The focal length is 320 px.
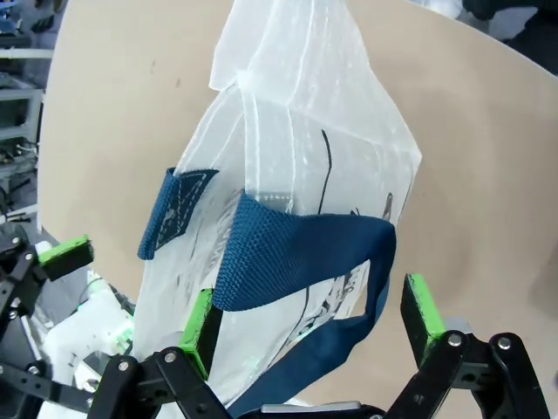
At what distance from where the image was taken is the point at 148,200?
466 millimetres

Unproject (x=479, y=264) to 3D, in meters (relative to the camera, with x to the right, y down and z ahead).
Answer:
(0.247, 0.059, 0.330)

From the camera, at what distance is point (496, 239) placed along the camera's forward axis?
0.316 meters

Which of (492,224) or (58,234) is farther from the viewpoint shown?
(58,234)

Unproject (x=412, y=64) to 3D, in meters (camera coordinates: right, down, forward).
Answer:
(0.148, -0.169, 0.299)

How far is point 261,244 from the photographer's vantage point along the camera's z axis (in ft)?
0.320

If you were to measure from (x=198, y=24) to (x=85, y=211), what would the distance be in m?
0.399

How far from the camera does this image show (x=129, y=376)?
0.268 ft

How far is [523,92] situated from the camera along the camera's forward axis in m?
0.260

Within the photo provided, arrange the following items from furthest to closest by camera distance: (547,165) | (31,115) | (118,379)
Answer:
(31,115), (547,165), (118,379)

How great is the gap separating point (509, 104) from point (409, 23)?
14.7 centimetres

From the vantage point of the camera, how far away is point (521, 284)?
0.315m

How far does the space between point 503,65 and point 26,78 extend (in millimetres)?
2662

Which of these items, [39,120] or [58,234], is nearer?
[58,234]

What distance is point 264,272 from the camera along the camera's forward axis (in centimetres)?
10.6

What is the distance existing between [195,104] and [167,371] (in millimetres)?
379

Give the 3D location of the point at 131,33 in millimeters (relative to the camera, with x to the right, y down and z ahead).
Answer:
(-235, -289, 398)

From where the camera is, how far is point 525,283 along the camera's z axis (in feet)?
1.026

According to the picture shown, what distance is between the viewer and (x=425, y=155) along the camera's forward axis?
0.323 metres

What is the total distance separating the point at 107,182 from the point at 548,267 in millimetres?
686

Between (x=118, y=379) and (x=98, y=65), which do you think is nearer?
(x=118, y=379)

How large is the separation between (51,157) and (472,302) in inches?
31.07

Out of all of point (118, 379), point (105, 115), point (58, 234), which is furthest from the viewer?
point (58, 234)
